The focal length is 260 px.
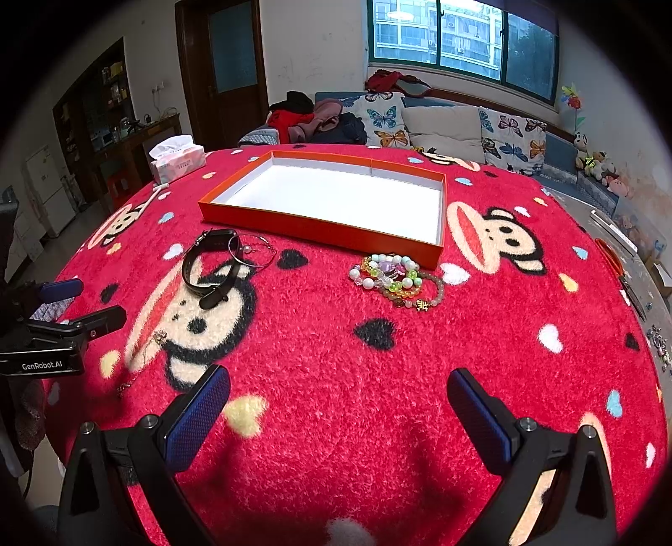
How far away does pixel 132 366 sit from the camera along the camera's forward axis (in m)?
0.167

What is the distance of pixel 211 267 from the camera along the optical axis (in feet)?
0.810

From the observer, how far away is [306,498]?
4.41 inches

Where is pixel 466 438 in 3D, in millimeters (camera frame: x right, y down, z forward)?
(83, 95, 130)

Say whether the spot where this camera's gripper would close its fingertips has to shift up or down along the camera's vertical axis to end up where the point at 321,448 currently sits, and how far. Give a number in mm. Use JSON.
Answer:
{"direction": "down", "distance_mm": 58}

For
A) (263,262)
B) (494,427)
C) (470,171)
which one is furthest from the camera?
(470,171)

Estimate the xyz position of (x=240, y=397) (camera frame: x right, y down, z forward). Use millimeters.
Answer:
(-65, 73, 156)

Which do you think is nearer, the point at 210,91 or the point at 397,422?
the point at 397,422

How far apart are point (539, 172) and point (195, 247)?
2221 mm

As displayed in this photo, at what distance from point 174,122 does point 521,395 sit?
290.1cm

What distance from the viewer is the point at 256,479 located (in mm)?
119

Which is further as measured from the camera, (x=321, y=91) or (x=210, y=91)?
(x=210, y=91)

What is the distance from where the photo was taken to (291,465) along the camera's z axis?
0.414 ft

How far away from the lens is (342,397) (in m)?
0.157

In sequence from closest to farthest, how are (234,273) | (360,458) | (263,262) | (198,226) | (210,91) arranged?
(360,458) → (234,273) → (263,262) → (198,226) → (210,91)

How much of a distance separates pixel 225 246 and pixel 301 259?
88 mm

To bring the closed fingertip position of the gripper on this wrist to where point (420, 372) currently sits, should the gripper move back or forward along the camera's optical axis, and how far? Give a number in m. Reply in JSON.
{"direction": "forward", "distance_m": 0.037}

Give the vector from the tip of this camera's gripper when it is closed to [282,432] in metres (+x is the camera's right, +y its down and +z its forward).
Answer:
(-0.035, 0.052, 0.012)

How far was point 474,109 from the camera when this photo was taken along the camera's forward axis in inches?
50.94

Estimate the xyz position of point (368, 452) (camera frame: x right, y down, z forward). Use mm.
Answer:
(19, 97, 131)

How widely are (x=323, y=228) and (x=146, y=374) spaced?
8.47 inches

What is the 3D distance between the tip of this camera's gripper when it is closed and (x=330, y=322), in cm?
7.2

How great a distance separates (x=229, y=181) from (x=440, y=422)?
384mm

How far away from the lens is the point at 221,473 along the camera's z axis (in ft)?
0.391

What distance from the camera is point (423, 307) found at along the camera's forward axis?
0.209 m

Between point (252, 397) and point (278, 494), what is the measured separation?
0.068 metres

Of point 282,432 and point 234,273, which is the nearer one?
point 282,432
